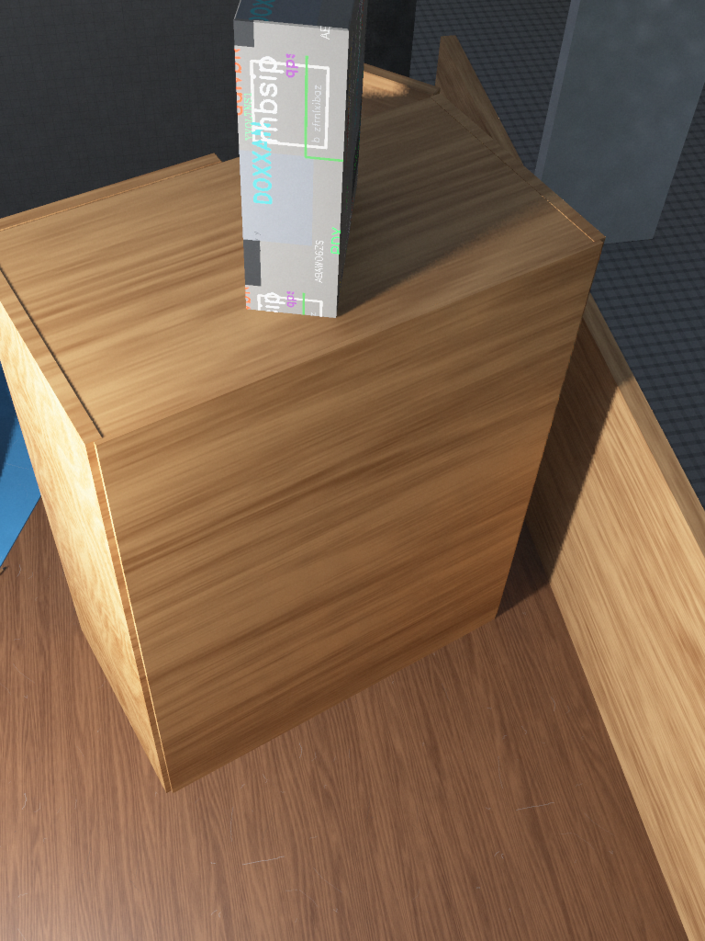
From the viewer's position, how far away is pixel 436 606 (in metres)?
1.091

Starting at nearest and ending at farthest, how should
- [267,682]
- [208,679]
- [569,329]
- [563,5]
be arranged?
1. [569,329]
2. [208,679]
3. [267,682]
4. [563,5]

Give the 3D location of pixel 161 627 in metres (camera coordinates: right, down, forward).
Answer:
(-0.150, 0.123, 0.828)

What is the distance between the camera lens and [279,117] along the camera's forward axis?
60.5cm

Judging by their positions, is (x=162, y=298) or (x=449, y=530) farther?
(x=449, y=530)

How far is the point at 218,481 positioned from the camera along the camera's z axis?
736mm

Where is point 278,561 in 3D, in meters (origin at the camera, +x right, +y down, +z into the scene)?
(-0.060, 0.073, 0.855)

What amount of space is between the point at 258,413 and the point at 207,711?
1.251 feet

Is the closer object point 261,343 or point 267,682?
point 261,343

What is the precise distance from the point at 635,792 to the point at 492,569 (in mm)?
266

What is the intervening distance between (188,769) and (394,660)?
0.243 m

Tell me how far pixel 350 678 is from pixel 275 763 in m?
0.114

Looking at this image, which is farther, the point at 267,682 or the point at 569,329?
the point at 267,682

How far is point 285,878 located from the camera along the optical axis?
101.3 cm

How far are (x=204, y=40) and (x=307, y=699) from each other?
0.952m

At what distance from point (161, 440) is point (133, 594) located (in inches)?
6.14

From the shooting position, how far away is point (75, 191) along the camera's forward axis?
163.9 centimetres

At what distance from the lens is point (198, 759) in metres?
1.038

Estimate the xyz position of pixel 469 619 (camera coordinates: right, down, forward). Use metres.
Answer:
(0.129, 0.165, 1.166)

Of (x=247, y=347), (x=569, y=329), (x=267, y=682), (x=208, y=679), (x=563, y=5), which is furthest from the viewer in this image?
(x=563, y=5)

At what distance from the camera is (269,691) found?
101.7 cm

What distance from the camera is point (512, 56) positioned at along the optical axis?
3371mm

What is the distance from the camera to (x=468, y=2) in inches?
140.85
